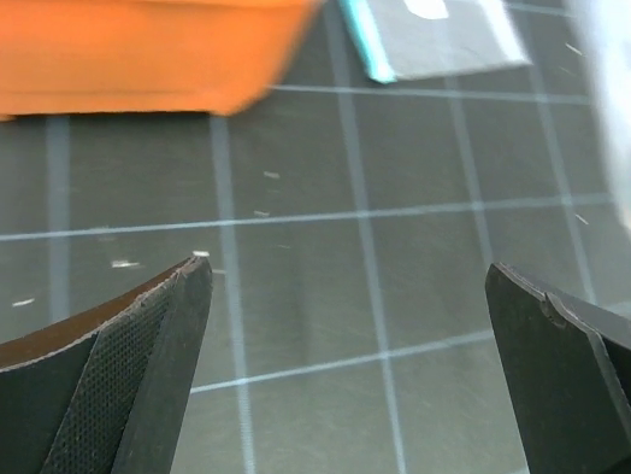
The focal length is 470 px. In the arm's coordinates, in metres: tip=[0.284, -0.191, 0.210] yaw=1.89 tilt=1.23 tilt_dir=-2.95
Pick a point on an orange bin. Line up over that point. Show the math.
Orange bin: at (78, 34)
Going straight down, the gripper lands at: (254, 330)
Offset right in the image: about -0.105 m
Offset up in the image: about 0.115 m
Image right, in the arm's axes = (cos(yaw), sin(yaw)) = (cos(1.89), sin(1.89)) = (-0.314, 0.949)
Image up, in the arm's axes = (-sin(yaw), cos(yaw)) = (-0.949, -0.314)
Move = offset right * image right + offset up * image up = -0.105 * (-0.314, 0.949) + 0.115 * (-0.949, -0.314) = (-0.076, -0.136) m
New position = tip + move = (0.284, -0.191) + (-0.076, -0.136) = (0.208, -0.327) m
Length of the move = sqrt((-0.076)^2 + (-0.136)^2) = 0.156 m
Already lined up (within 0.02 m)? 0.156 >= 0.02, so no
